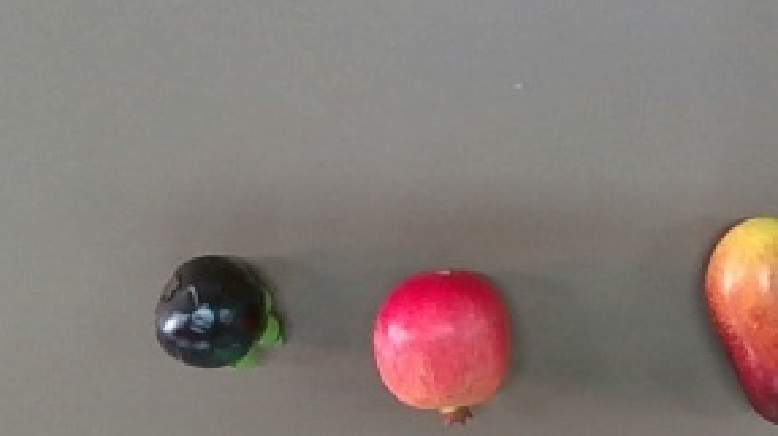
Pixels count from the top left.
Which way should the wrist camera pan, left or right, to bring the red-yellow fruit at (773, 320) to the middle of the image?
Right.
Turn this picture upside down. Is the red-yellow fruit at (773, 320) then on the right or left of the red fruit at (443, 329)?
Left.
